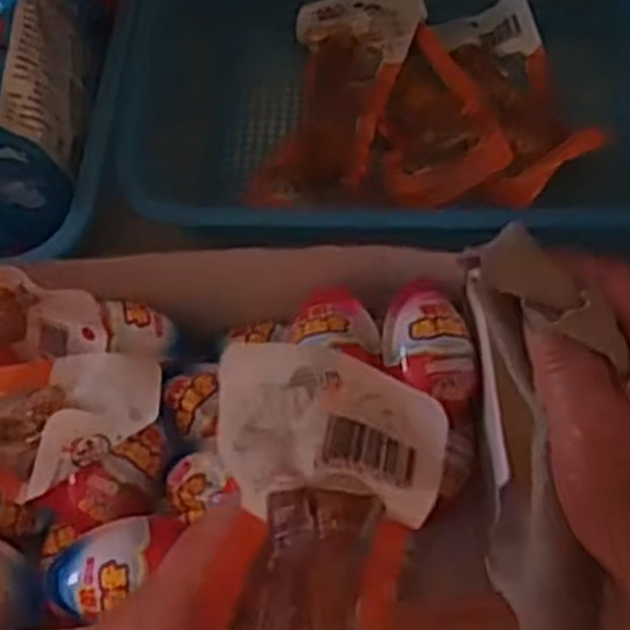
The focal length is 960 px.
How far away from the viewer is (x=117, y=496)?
0.436 metres

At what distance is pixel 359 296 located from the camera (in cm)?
49.0

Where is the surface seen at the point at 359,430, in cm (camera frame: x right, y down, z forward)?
(1.4, 3.7, 30.5)

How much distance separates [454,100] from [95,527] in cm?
32.8

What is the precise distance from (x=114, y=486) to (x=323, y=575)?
6.66 inches

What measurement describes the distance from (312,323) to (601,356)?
0.163 m

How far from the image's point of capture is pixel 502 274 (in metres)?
0.340

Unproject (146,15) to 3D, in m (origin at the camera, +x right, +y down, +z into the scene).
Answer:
(-0.100, -0.177, 0.568)

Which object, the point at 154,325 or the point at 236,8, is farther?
the point at 236,8

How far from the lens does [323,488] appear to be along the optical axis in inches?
11.90

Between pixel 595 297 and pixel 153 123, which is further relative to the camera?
pixel 153 123

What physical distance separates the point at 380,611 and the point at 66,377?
0.211m

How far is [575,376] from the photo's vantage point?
34.2 centimetres

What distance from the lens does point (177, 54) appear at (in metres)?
0.582

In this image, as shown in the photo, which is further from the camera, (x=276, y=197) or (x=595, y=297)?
(x=276, y=197)

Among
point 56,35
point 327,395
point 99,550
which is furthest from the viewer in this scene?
point 56,35

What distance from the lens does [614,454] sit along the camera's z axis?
0.317 m

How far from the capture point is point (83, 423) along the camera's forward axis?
0.420 metres

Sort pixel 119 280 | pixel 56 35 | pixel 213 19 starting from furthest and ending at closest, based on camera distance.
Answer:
pixel 213 19
pixel 56 35
pixel 119 280

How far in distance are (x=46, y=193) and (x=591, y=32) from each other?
35.3 centimetres

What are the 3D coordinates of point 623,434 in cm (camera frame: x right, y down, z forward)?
(10.3, 4.0, 31.9)

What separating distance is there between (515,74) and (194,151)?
0.212 meters

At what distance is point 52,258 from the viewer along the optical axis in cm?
48.3
